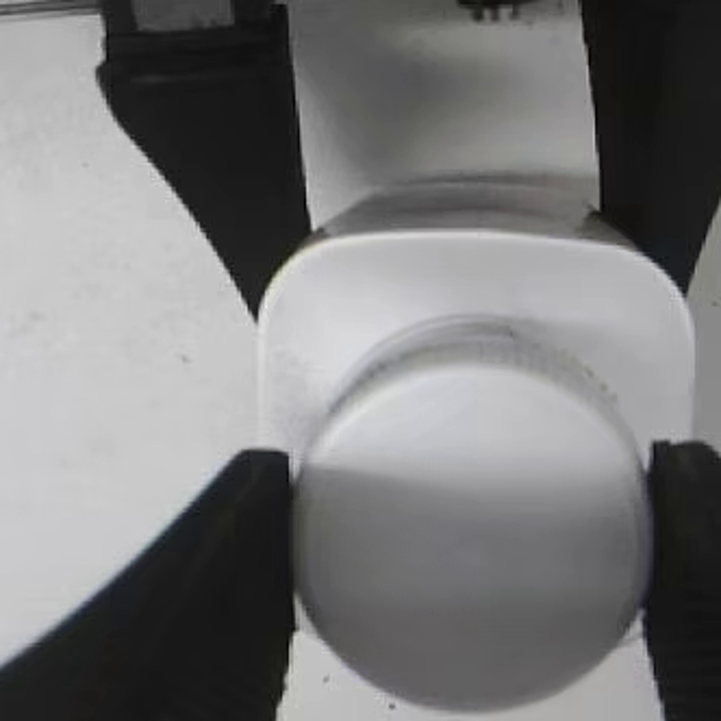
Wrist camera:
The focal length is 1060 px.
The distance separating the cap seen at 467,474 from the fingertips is 2 cm.
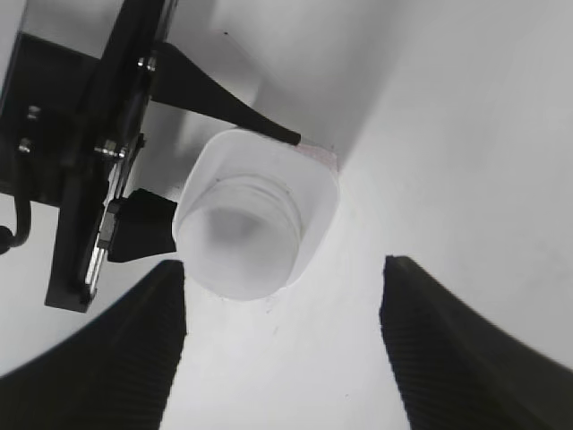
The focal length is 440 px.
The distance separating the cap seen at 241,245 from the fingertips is 2 cm.
